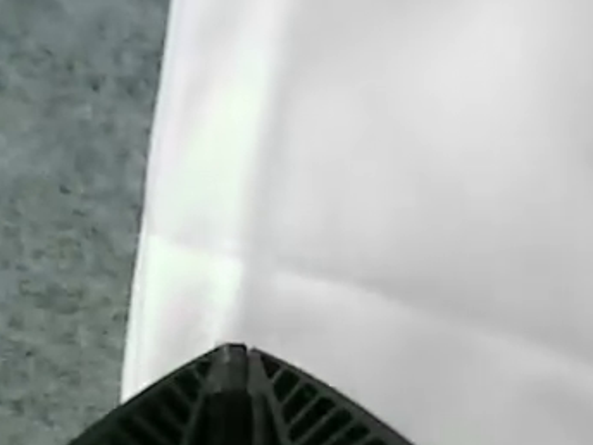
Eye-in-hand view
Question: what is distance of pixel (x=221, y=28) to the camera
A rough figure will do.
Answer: 13 centimetres

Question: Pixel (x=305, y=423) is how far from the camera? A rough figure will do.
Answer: 11 centimetres

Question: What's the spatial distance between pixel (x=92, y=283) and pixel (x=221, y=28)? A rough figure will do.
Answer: 5 centimetres

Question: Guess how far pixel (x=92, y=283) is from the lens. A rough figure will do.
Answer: 14 centimetres

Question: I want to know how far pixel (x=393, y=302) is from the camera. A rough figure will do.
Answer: 14 centimetres

